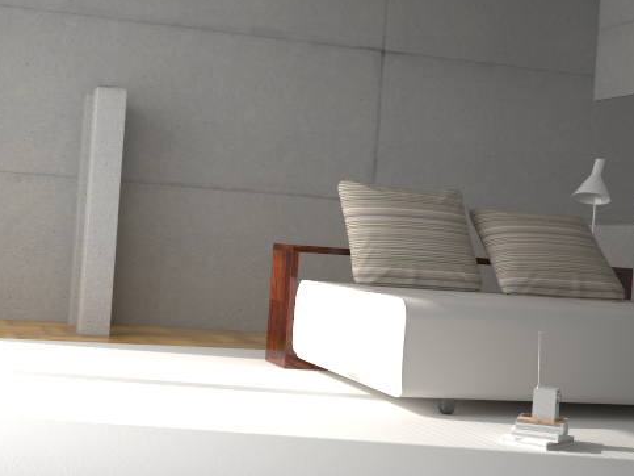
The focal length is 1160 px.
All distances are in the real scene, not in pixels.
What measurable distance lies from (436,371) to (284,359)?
1629mm

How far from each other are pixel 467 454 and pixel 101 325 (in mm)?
3975

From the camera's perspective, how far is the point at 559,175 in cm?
993

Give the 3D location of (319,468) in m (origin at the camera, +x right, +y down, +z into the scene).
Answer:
(0.01, 0.77, 3.88)

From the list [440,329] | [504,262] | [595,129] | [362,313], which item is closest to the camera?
[440,329]

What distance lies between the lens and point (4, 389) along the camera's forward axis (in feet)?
16.6

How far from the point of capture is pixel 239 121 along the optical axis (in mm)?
9043

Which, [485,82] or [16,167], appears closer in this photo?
[16,167]

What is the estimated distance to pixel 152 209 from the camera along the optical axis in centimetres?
885

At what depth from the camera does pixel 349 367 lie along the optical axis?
18.9 ft

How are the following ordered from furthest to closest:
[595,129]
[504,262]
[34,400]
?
[595,129] > [504,262] > [34,400]

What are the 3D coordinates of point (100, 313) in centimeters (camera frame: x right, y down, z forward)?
(-146, 51, 779)

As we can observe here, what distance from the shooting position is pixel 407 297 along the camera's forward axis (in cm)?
539

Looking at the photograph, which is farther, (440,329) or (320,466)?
(440,329)

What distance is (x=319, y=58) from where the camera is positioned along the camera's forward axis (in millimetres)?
9234

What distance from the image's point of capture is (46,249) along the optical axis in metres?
8.59

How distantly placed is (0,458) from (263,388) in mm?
2262

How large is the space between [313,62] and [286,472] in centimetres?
586

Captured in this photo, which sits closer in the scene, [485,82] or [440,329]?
[440,329]

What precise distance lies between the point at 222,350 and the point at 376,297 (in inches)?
85.4

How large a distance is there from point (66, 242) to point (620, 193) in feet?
15.6

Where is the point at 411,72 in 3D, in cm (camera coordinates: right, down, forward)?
(77, -134, 948)

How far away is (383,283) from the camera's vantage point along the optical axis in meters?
6.53
